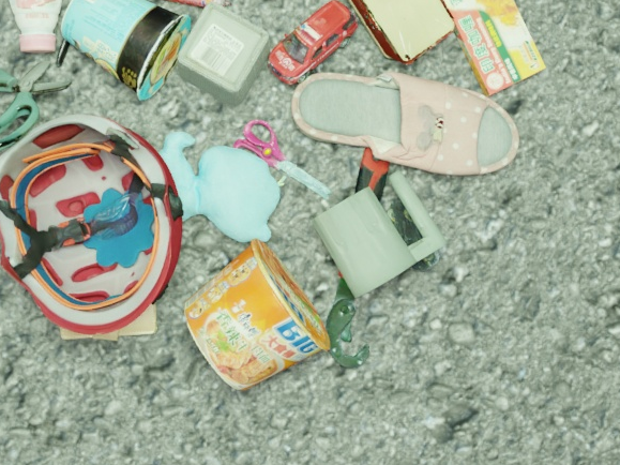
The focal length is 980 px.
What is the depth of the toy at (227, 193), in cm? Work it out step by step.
Opposite edges: (162, 157), (280, 193)
Real span across the view ≈ 14.6 cm
Span in pixels = sqrt((280 - 162)^2 + (193 - 157)^2) = 123 px
Depth = focal length * real span / span in pixels = 980 * 14.6 / 123 = 116.3 cm
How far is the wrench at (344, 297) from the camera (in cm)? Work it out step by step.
Opposite edges: (369, 149), (344, 368)
Real span across the view ≈ 26.4 cm
Span in pixels = sqrt((369 - 344)^2 + (368 - 149)^2) = 220 px
Depth = focal length * real span / span in pixels = 980 * 26.4 / 220 = 117.6 cm
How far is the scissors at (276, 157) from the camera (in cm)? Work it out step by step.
Opposite edges: (236, 140), (330, 196)
Real span across the view ≈ 13.1 cm
Span in pixels = sqrt((330 - 236)^2 + (196 - 140)^2) = 109 px
Depth = focal length * real span / span in pixels = 980 * 13.1 / 109 = 117.8 cm
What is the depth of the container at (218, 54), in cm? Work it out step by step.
Opposite edges: (244, 18), (202, 90)
Real span across the view ≈ 9.5 cm
Span in pixels = sqrt((244 - 202)^2 + (90 - 18)^2) = 83 px
Depth = focal length * real span / span in pixels = 980 * 9.5 / 83 = 112.2 cm
